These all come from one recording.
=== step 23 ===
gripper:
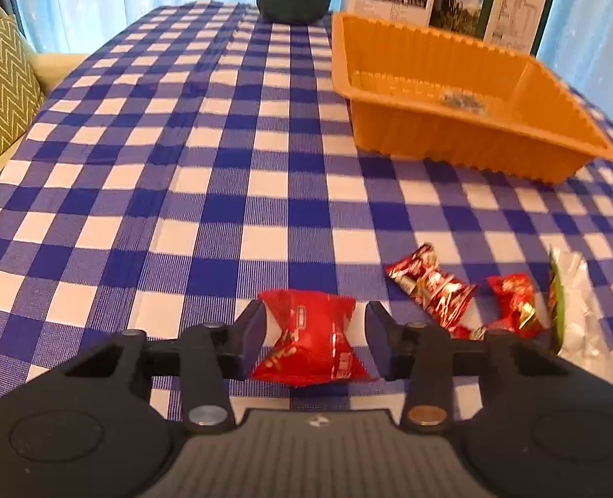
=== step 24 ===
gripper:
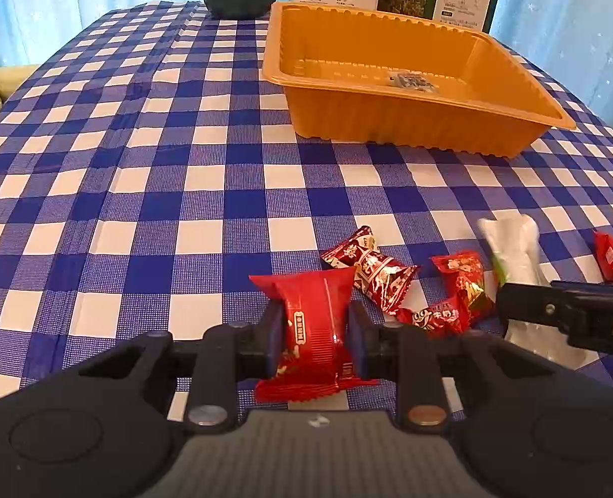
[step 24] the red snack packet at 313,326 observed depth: 140 mm
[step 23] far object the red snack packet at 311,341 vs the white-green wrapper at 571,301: the white-green wrapper
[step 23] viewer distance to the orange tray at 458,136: 265 mm
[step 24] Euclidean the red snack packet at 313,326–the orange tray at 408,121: 200 mm
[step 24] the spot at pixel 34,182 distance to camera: 234 mm
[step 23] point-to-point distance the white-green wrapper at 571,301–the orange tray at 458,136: 151 mm
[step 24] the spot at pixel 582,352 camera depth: 173 mm
